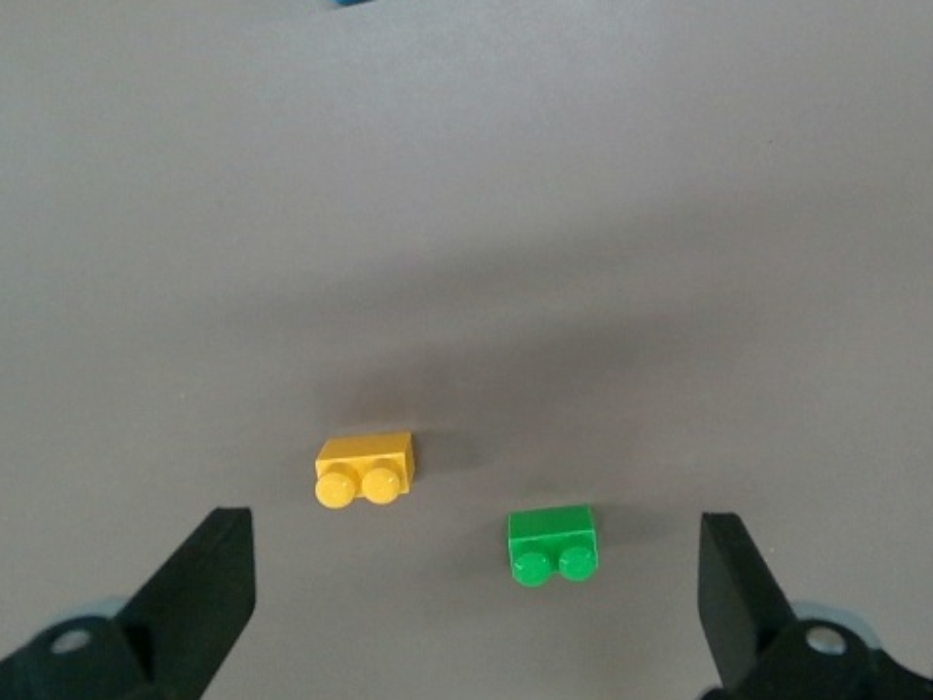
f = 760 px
shift to point the jaws at the green brick (millimeters; positive means right and down) ... (+26, +184)
fingertip-to-yellow block lateral offset (millimeters; use signs: + is right) ... -107
jaw tips to the yellow block forward along the tool axis (millimeters) ... 346
